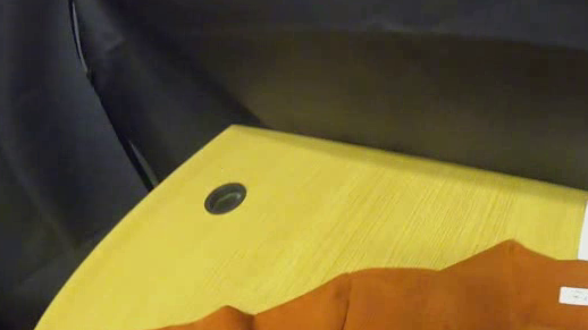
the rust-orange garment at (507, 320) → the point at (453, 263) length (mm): 79
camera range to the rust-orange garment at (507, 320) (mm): 199
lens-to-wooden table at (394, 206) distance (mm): 347
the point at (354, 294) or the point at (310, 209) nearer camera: point at (354, 294)
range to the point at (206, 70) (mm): 469
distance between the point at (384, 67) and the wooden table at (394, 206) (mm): 153
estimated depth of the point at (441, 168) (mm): 370
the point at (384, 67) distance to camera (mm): 299
